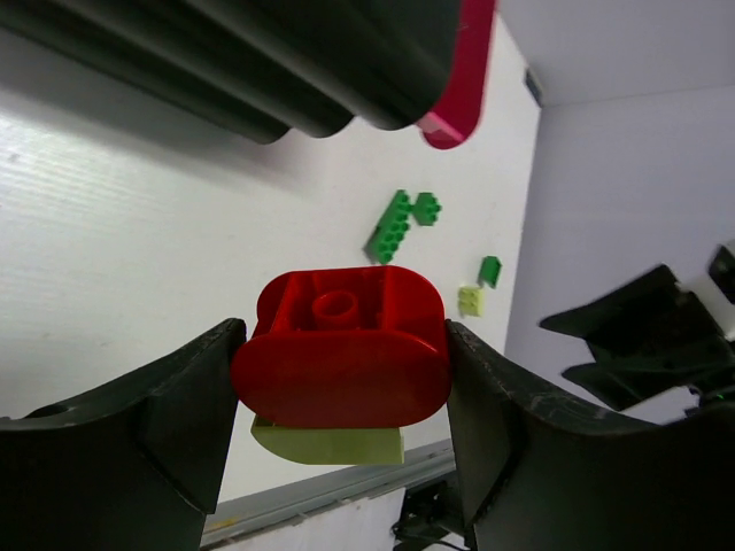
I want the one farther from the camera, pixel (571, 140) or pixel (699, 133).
pixel (571, 140)
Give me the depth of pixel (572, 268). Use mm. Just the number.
914
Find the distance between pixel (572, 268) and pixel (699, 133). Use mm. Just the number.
326
